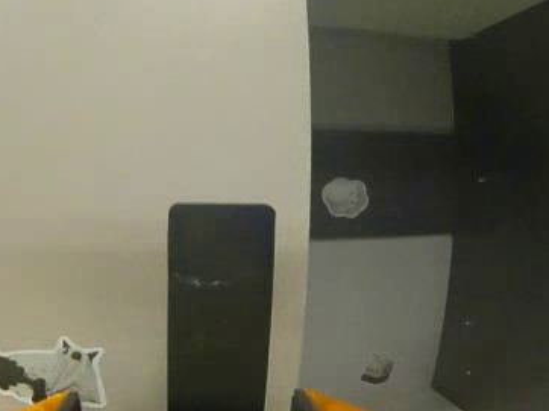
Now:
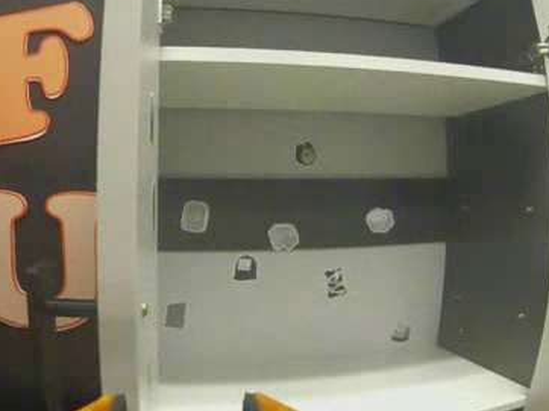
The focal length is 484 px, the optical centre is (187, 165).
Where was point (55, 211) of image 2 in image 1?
out of view
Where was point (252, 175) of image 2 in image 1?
hidden
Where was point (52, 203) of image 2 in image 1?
out of view
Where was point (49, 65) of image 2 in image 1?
out of view
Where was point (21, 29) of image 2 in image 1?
out of view
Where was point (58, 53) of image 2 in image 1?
out of view
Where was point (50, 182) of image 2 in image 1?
out of view
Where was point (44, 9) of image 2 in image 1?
out of view
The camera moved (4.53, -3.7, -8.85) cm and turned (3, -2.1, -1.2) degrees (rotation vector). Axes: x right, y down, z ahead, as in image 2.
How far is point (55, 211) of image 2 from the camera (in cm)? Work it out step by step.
In image 1: out of view, so can't triangulate
Estimated depth ≈ 72.3 cm
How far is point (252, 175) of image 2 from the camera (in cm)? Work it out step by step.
In image 1: hidden, so can't triangulate
Estimated depth ≈ 57.8 cm
